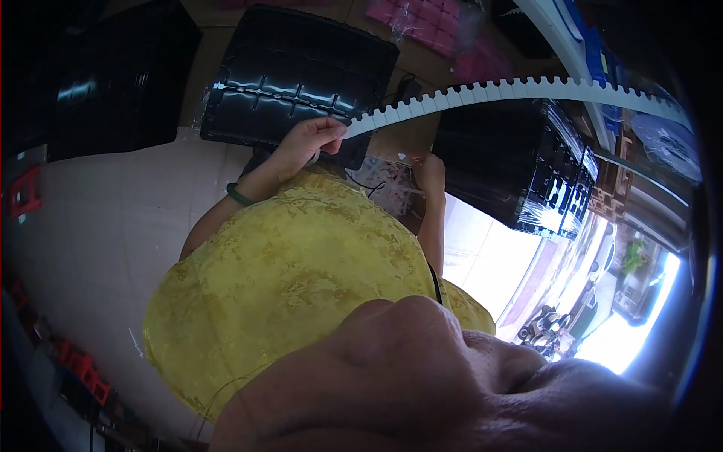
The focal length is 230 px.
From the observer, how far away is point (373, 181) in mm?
1218

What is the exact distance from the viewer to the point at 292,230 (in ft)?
0.844

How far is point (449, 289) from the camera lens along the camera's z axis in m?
0.301

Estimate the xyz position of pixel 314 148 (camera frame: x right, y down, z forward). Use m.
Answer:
(-0.058, -0.144, 0.334)

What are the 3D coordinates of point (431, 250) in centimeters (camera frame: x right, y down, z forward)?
(17.1, 1.9, 48.3)

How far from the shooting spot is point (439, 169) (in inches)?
18.48

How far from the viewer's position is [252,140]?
402 millimetres

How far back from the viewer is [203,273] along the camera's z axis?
19.7 cm

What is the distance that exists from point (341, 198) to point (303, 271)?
139mm

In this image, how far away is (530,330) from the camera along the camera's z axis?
130.44 inches

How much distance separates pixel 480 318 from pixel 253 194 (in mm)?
371

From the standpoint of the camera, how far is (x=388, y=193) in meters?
1.248

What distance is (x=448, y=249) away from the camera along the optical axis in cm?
195.5

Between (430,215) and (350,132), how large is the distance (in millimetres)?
247

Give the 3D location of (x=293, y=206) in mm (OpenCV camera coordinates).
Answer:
(-72, -44, 276)

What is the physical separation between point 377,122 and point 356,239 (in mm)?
190

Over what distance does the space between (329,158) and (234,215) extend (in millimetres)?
289

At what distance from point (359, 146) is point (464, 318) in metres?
0.407
